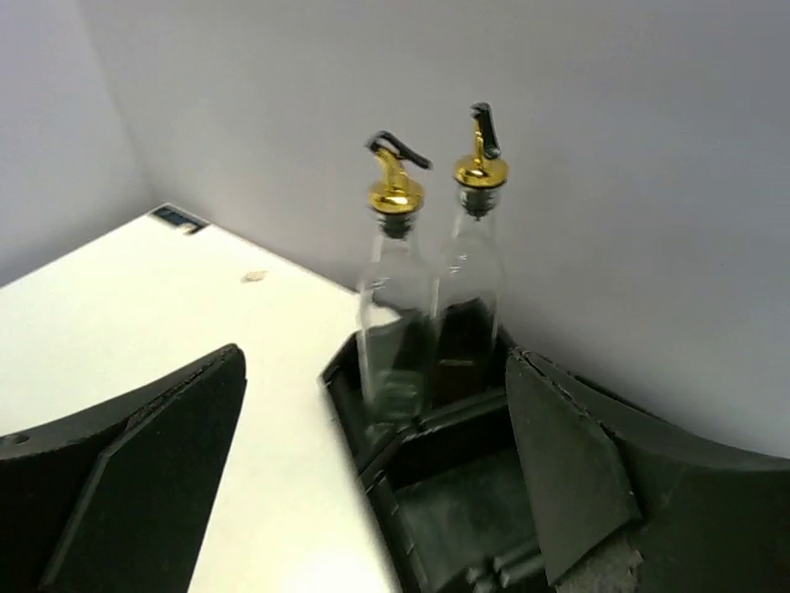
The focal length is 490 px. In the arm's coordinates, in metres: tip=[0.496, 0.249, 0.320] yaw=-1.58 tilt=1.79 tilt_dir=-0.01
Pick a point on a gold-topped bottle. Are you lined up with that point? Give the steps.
Gold-topped bottle: pixel (396, 339)
Where the gripper would land if lowered vertically: below the image
Error right in the image ≈ 0.006 m
Error up in the image ≈ 0.165 m
Image right, in the arm's axes = (cos(yaw), sin(yaw)) = (cos(-1.58), sin(-1.58)) = (-0.009, -1.000)
Image up, in the arm's axes = (-sin(yaw), cos(yaw)) = (1.000, -0.009)
Move = error right × image right + error up × image up = 0.006 × (-0.009, -1.000) + 0.165 × (1.000, -0.009) = (0.165, -0.007) m
New position = tip + move = (0.496, 0.249) + (0.165, -0.007) = (0.661, 0.242) m
Distance to move = √(0.165² + (-0.007)²) = 0.165 m
Lined up (within 0.02 m)? 0.165 ≥ 0.02, so no
